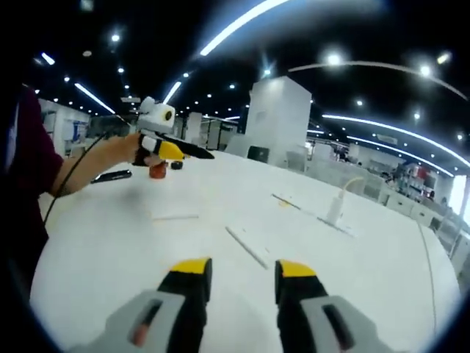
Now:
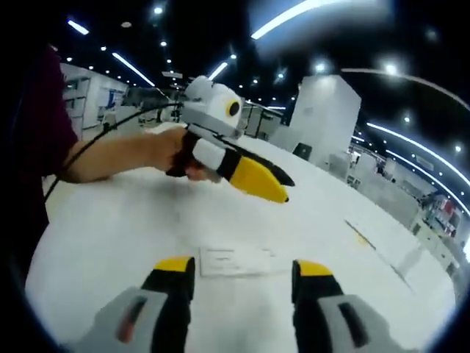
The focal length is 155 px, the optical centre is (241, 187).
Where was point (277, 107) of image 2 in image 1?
[234, 117]
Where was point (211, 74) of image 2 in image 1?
[166, 94]
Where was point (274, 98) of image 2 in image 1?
[229, 109]
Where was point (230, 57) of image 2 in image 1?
[183, 76]
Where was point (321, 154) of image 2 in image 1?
[278, 153]
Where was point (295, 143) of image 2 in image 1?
[248, 146]
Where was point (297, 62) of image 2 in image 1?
[246, 71]
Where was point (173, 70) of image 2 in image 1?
[131, 95]
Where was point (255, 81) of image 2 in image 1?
[209, 95]
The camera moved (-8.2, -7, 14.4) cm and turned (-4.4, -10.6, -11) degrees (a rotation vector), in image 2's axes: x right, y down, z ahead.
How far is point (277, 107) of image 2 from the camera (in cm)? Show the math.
In image 1: (234, 117)
Lens distortion: too large to triangulate
Depth ≈ 469.0 cm
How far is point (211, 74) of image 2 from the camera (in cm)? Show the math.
In image 1: (166, 94)
Lens distortion: too large to triangulate
Depth ≈ 397.0 cm
